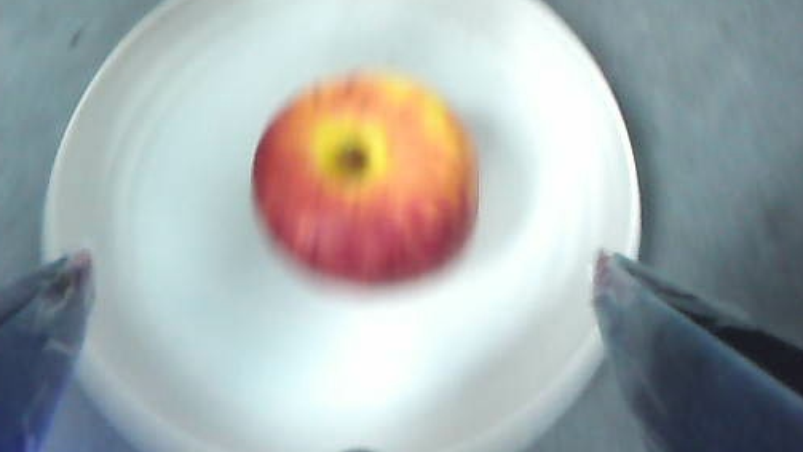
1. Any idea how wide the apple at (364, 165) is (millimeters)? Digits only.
64
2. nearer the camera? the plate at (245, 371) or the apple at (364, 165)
plate
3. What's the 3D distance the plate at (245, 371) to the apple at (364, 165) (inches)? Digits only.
4.5
